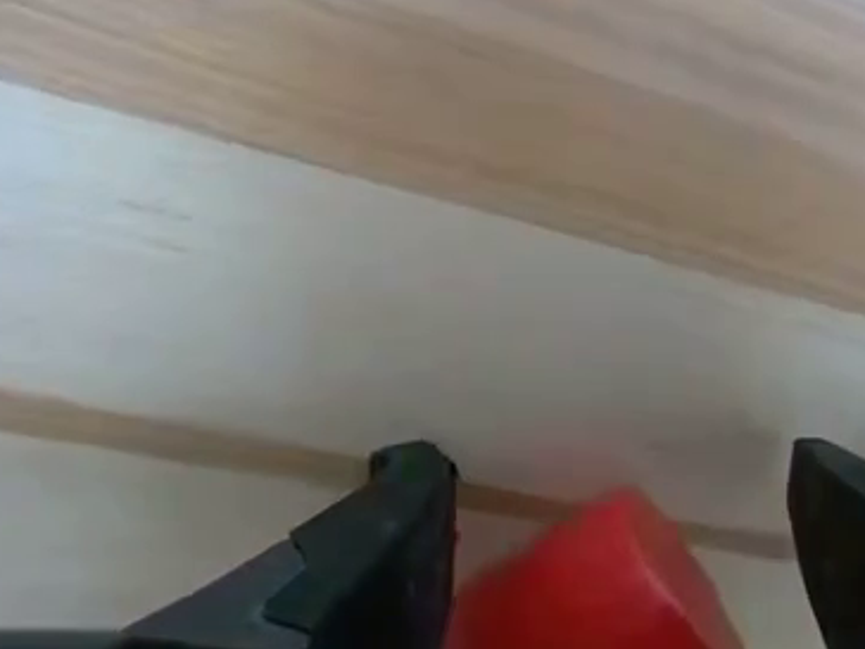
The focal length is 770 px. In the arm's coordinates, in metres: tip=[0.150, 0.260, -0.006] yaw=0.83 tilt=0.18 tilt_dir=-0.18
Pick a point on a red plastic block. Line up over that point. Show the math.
Red plastic block: at (583, 628)
Where the gripper would land: (616, 466)
Error right in the image: about -0.007 m
Error up in the image: about -0.008 m
Image right, in the arm's axes = (cos(yaw), sin(yaw)) = (cos(0.83), sin(0.83)) = (0.675, 0.738)
Image up, in the arm's axes = (-sin(yaw), cos(yaw)) = (-0.738, 0.675)
Move = error right * image right + error up * image up = -0.007 * (0.675, 0.738) + (-0.008) * (-0.738, 0.675) = (0.001, -0.011) m
Goal = tip + move = (0.150, 0.260) + (0.001, -0.011) = (0.151, 0.249) m
Distance to move = sqrt(0.001^2 + (-0.011)^2) = 0.011 m
Already lined up (within 0.02 m)? 0.011 < 0.02, so yes
